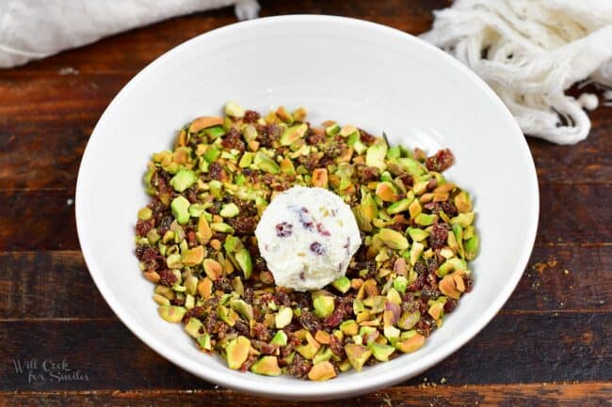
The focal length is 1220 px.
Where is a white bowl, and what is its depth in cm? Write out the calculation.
Position in the image: (329, 91)
Opposite edges: (80, 170), (528, 159)
Size in the image = sqrt((528 - 80)^2 + (170 - 159)^2) = 448 px
True size ≈ 19.7 cm
Depth = focal length * true size / size in the image = 1220 * 19.7 / 448 = 53.6 cm
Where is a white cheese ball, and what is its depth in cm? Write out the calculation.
Position in the image: (307, 238)
Opposite edges: (295, 289), (320, 188)
Size in the image = sqrt((320 - 295)^2 + (289 - 188)^2) = 104 px
True size ≈ 4.2 cm
Depth = focal length * true size / size in the image = 1220 * 4.2 / 104 = 49.3 cm
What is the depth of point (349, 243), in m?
0.50
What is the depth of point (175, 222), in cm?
51.5
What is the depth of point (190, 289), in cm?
49.9
